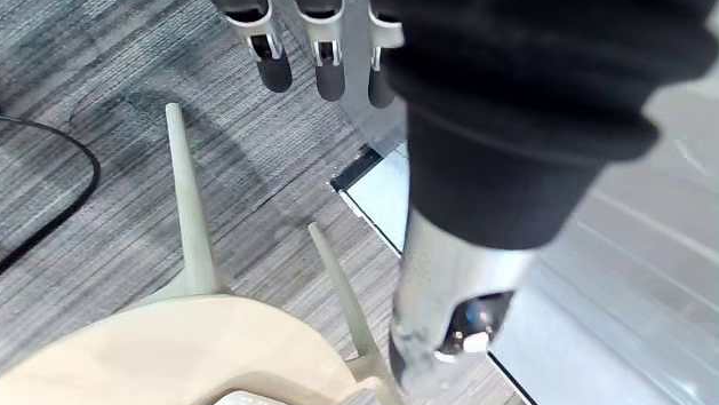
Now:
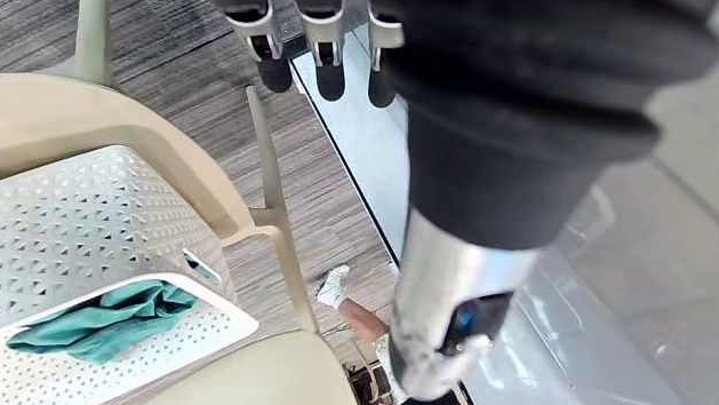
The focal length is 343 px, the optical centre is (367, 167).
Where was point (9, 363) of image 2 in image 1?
out of view
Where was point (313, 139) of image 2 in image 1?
[376, 254]
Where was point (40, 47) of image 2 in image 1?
[131, 243]
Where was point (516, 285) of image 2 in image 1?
on the gripper
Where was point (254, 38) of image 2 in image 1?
on the gripper
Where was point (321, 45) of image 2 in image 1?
on the gripper
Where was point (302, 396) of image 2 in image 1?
out of view
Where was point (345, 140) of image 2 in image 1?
hidden
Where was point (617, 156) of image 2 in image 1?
on the gripper
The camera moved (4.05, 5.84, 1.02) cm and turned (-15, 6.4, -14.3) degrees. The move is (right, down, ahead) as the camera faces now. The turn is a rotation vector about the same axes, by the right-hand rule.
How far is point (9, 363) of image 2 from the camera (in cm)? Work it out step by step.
Same point in image 1: out of view, so can't triangulate
Depth by eye ≈ 38.1 cm
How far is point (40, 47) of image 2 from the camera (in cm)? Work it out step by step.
Same point in image 1: (131, 243)
Lens distortion: small
Without the rotation = (131, 243) rotated by (15, -6.4, 14.3) degrees = (69, 85)
Parallax in y = 85 − 47 = 38 px
Pixels from centre = 85 − 167 = -82 px
Depth = (focal length × move down − pixels from centre × move ahead) ÷ parallax = (343 × 5.84 − (-82) × 1.02) ÷ 38 = (2003.12 − (-83.64)) ÷ 38 = 2086.76 ÷ 38 = 54.9 cm
